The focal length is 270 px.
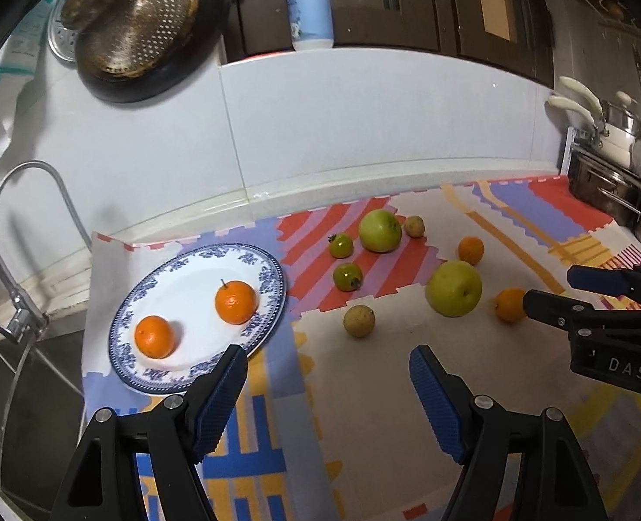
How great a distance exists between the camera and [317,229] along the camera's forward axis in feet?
1.203

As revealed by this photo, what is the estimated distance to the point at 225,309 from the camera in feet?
0.736

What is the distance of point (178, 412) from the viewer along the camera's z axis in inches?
2.51

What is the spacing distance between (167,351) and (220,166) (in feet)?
0.834

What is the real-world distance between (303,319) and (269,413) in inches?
3.66

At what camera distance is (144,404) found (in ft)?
0.565

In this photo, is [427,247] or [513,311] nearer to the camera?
[513,311]

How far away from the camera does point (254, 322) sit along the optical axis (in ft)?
0.758

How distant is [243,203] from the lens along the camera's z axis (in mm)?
371

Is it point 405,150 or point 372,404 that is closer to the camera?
point 372,404

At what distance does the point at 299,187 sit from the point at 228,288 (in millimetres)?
212

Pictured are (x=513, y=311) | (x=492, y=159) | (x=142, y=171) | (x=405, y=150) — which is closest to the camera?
(x=513, y=311)

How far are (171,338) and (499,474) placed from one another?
256mm

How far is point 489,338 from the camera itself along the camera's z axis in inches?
7.49

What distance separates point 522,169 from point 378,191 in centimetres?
35.3

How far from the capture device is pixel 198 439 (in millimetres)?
59

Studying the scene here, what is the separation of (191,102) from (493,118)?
0.497m

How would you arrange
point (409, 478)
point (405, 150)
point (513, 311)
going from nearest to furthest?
point (409, 478), point (513, 311), point (405, 150)

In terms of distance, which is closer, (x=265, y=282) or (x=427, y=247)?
(x=265, y=282)

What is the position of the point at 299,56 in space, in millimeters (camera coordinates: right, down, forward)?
(-29, -270, 276)

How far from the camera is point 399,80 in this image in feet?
1.036

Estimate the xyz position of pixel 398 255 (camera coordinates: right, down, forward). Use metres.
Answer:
(0.090, -0.007, 0.299)

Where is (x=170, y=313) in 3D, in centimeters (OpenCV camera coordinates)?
(-16.9, 5.6, 26.2)
